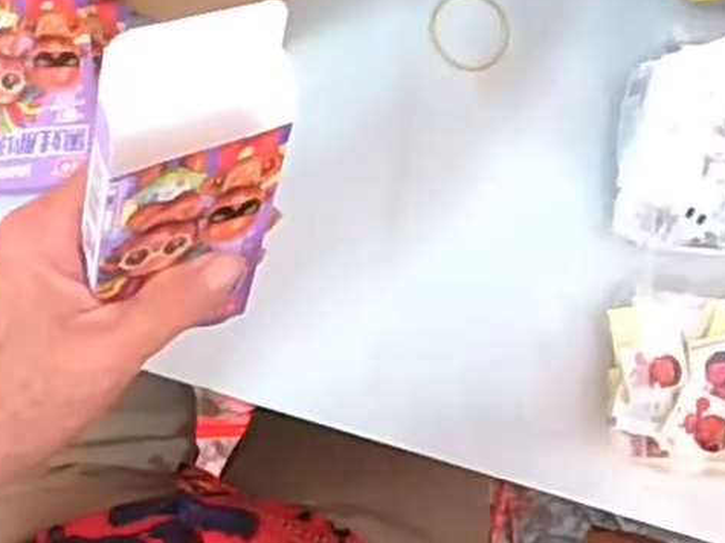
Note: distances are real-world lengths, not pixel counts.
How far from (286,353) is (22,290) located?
0.735 ft

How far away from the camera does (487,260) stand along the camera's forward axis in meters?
0.524

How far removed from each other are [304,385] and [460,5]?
21.9cm

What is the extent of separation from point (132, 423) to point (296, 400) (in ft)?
0.475

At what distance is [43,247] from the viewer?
288mm

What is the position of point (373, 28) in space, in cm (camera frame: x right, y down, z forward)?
(0.4, -12.7, 50.8)

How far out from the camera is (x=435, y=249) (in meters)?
0.520

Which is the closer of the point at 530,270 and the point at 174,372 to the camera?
the point at 174,372

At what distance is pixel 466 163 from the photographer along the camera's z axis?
0.528 metres

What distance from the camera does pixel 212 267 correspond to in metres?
0.314

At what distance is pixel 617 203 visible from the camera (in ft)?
1.749

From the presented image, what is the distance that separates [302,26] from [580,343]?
22.4 centimetres

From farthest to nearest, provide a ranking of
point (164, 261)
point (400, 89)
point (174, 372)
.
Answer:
1. point (400, 89)
2. point (174, 372)
3. point (164, 261)

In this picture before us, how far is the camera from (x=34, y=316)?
287mm

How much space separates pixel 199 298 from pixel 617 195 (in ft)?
0.977

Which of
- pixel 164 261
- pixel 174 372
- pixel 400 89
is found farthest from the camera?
pixel 400 89

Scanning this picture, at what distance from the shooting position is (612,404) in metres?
0.511

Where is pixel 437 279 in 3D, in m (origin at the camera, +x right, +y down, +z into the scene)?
(0.039, 0.005, 0.518)

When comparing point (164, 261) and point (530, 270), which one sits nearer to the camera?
point (164, 261)

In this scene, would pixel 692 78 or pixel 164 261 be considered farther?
pixel 692 78

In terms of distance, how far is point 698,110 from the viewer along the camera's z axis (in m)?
0.522

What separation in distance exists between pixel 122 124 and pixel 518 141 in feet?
1.032

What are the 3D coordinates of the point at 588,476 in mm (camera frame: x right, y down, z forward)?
(117, 109, 511)
